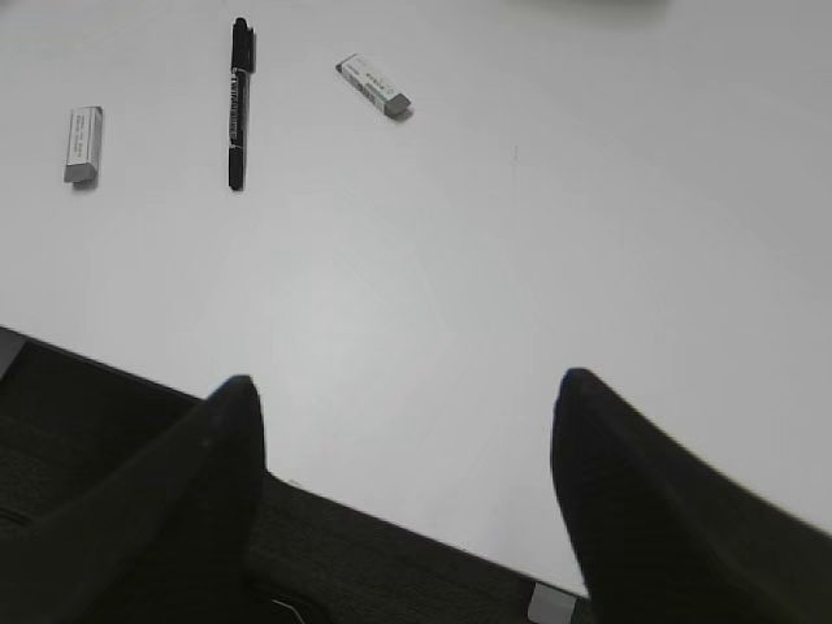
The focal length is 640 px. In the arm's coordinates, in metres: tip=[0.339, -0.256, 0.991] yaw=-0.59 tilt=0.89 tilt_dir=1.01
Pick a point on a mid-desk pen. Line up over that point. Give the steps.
Mid-desk pen: at (238, 96)
Spot straight below the gripper: (420, 537)
Gap right in the picture ≈ -0.115 m
Gap up in the picture ≈ 0.271 m
Picture right, in the arm's axes = (cos(yaw), sin(yaw)) = (cos(-0.59), sin(-0.59)) = (0.831, -0.556)
Picture up, in the arm's axes = (-sin(yaw), cos(yaw)) = (0.556, 0.831)
Move = gap right × picture right + gap up × picture up = -0.115 × (0.831, -0.556) + 0.271 × (0.556, 0.831) = (0.055, 0.289) m
New position = tip + move = (0.339, -0.256) + (0.055, 0.289) = (0.394, 0.033) m
Distance to move = √(0.055² + 0.289²) = 0.294 m
Lined up already (within 0.02 m)? 0.294 ≥ 0.02, so no
